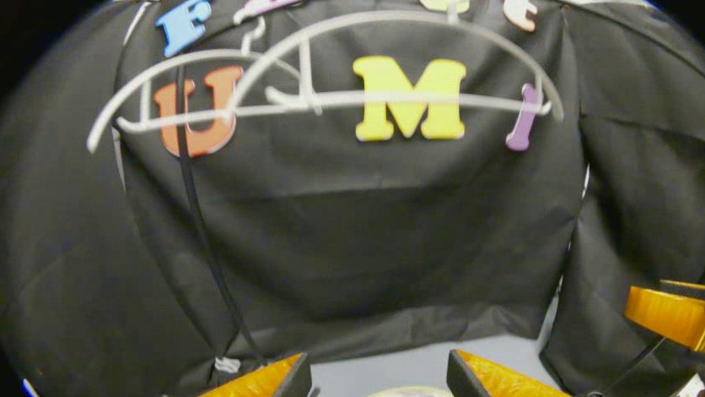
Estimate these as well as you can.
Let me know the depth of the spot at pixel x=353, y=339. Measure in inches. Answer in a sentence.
The estimated depth of the spot at pixel x=353, y=339 from the camera is 38.2 in.
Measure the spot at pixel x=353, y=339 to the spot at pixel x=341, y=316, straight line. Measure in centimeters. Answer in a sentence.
The 3D distance between the spot at pixel x=353, y=339 and the spot at pixel x=341, y=316 comes to 15.7 cm.
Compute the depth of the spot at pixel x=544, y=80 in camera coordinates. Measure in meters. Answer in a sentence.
The camera sees the spot at pixel x=544, y=80 at a depth of 0.638 m.
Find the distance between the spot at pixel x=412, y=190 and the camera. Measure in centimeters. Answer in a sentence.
Looking through the camera, the spot at pixel x=412, y=190 is about 75.3 cm away.
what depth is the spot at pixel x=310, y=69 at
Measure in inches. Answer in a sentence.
Along the camera's viewing axis, the spot at pixel x=310, y=69 is 25.5 in out.
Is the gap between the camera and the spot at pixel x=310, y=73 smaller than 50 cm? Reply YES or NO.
NO.
